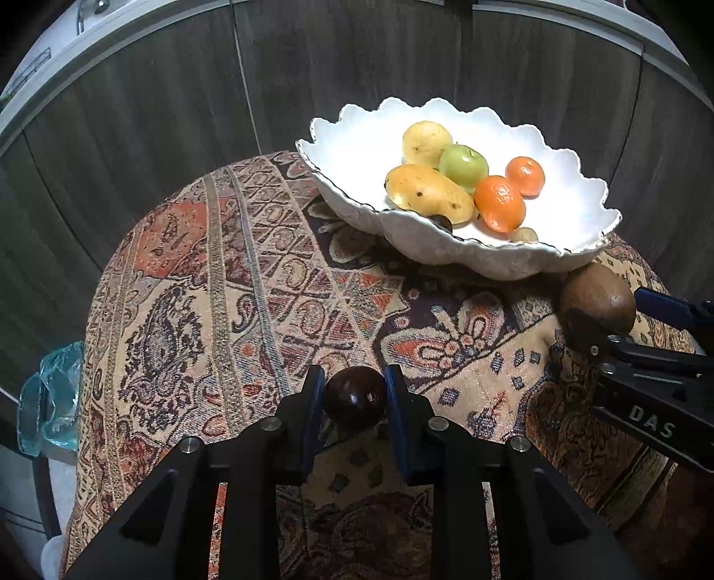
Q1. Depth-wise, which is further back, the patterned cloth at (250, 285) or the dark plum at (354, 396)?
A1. patterned cloth

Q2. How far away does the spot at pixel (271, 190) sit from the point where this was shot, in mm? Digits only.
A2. 263

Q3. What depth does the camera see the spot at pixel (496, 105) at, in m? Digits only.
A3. 0.383

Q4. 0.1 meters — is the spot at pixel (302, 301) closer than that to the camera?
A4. no

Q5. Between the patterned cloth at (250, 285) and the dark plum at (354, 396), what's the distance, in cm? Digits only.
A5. 12.1

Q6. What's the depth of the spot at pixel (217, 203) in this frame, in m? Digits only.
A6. 0.259

